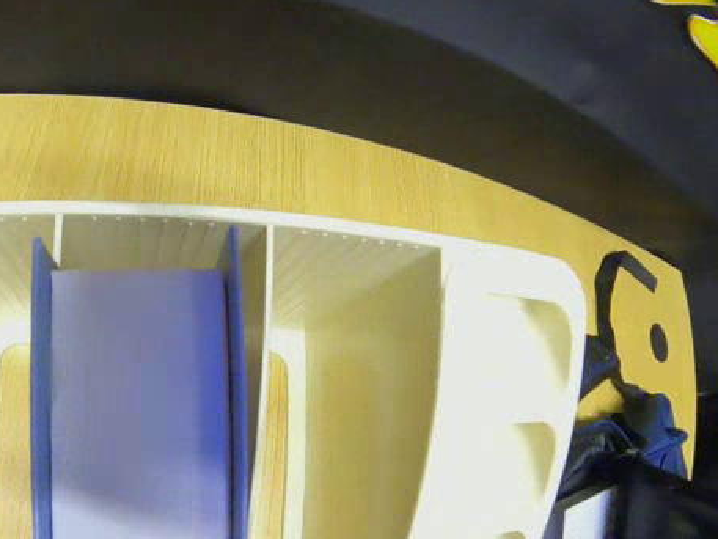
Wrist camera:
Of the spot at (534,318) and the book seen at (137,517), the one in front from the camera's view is the book seen at (137,517).
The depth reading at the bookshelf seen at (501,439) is 24 centimetres.
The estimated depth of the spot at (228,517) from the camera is 9 centimetres.
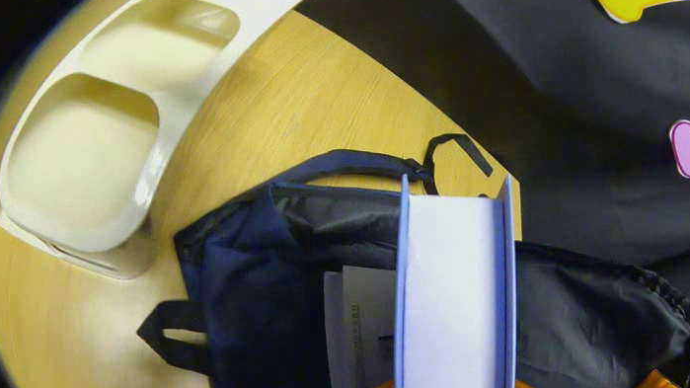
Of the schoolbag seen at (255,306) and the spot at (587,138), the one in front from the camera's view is the schoolbag seen at (255,306).
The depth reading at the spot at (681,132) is 28 centimetres.
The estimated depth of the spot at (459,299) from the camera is 9 centimetres.
